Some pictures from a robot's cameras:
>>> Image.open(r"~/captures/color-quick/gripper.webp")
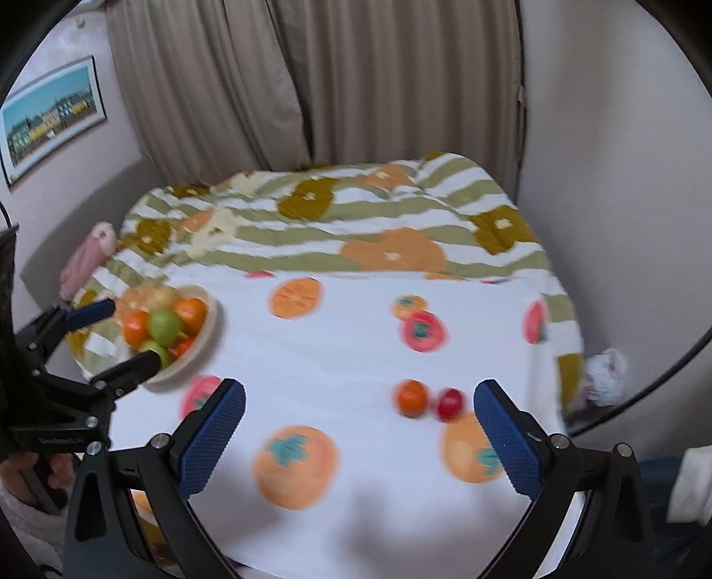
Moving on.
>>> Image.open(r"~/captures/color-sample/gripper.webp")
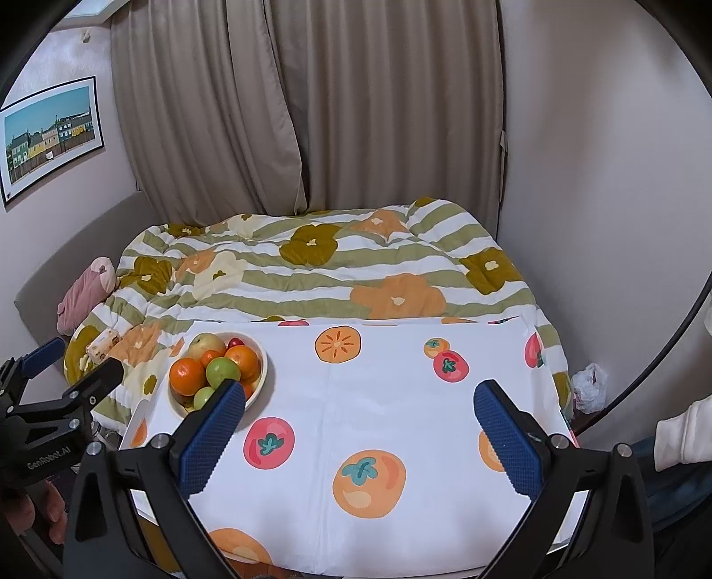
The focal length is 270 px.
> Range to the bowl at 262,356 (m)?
0.415 metres
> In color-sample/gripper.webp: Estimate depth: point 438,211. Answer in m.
1.084 metres
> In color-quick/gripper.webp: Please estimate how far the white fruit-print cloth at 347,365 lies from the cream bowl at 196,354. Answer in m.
0.205 metres
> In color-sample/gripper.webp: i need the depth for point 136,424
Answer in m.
0.321 metres
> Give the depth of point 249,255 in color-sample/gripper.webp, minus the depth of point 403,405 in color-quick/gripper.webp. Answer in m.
0.791 metres
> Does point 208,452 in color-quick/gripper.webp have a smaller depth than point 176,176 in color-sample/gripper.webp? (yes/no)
yes
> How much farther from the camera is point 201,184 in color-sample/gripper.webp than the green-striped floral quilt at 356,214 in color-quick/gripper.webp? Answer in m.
0.461 metres
